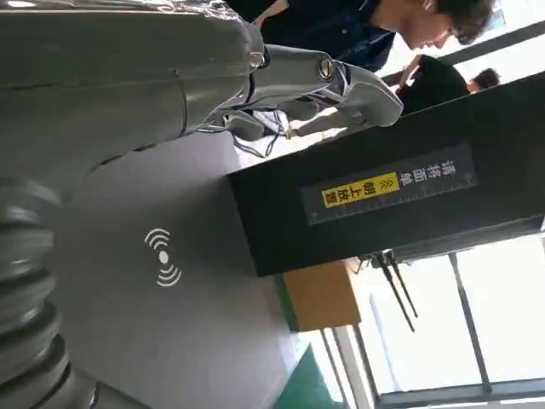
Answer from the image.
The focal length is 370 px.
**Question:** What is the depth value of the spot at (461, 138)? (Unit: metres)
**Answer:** 0.362

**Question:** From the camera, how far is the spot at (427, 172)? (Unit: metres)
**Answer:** 0.378

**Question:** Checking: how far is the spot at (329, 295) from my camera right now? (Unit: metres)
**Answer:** 0.573

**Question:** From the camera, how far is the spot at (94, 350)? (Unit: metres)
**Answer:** 0.241

